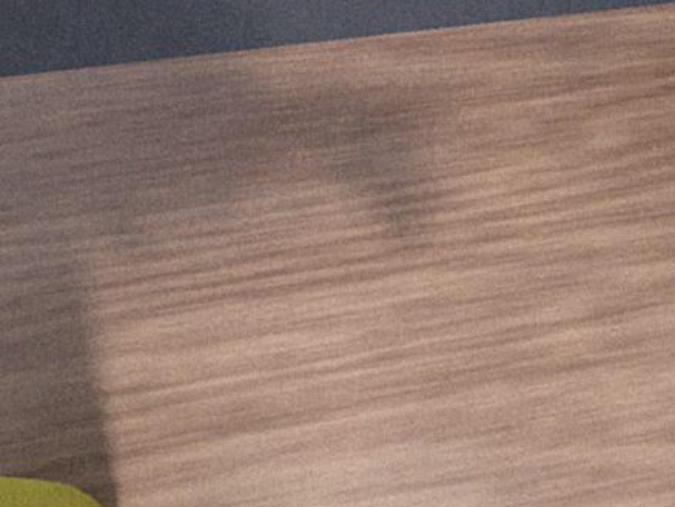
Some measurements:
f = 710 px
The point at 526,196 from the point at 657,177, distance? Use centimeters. 4.8 cm
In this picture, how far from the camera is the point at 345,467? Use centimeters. 21.3 cm
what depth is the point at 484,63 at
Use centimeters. 24.9 cm
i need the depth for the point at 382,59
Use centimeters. 24.5 cm
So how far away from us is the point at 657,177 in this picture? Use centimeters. 24.5 cm
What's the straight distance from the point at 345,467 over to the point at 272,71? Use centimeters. 13.1 cm
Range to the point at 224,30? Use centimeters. 24.2 cm
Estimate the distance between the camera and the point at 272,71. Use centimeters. 24.0 cm
